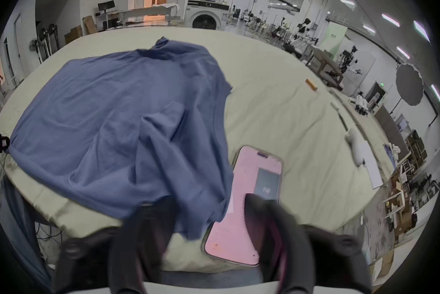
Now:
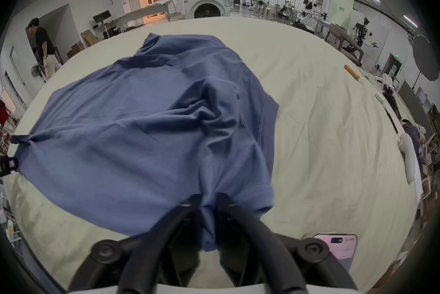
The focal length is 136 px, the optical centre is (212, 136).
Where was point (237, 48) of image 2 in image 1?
[219, 58]
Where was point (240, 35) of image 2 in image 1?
[224, 49]
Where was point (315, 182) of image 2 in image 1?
[248, 124]
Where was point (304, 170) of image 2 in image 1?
[241, 118]
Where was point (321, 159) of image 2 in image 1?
[255, 117]
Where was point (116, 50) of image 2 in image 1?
[127, 42]
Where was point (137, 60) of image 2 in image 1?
[152, 53]
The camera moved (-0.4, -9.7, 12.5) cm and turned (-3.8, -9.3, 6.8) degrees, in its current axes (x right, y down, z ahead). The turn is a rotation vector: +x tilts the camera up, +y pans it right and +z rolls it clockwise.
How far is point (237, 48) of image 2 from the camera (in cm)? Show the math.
Same point in image 1: (219, 58)
Lens distortion: too large to triangulate
Estimated depth ≈ 27.9 cm
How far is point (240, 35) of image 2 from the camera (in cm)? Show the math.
Same point in image 1: (224, 49)
Lens distortion: too large to triangulate
Estimated depth ≈ 34.9 cm
